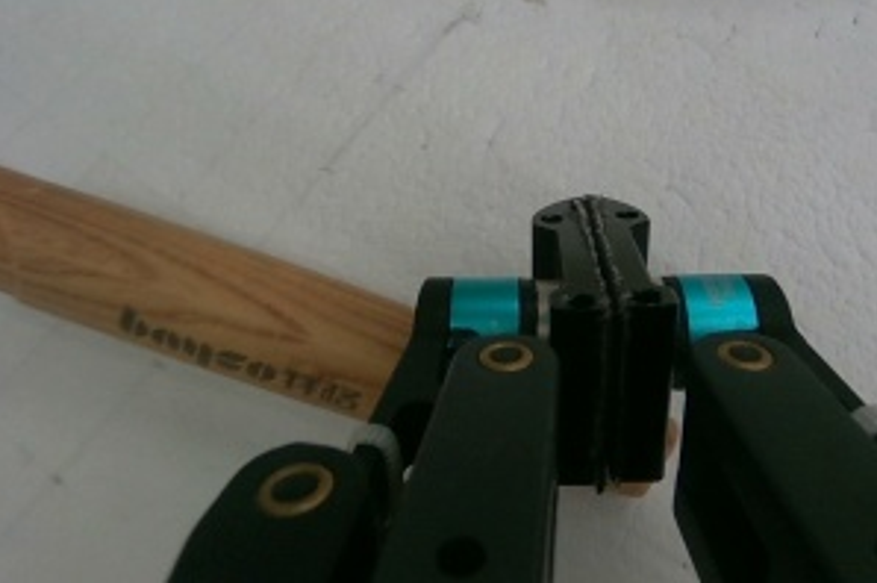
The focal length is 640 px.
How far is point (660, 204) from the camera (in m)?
0.127
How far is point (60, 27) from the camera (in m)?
0.140
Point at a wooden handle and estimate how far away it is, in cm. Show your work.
Position in the image: (160, 287)
Edge pixels: (145, 345), (185, 228)
Span in pixels = √((185 - 145)² + (345 - 228)²) = 124 px
Real span ≈ 2.1 cm
Depth = focal length × real span / span in pixels = 640 × 2.1 / 124 = 10.8 cm
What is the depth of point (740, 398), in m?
0.064
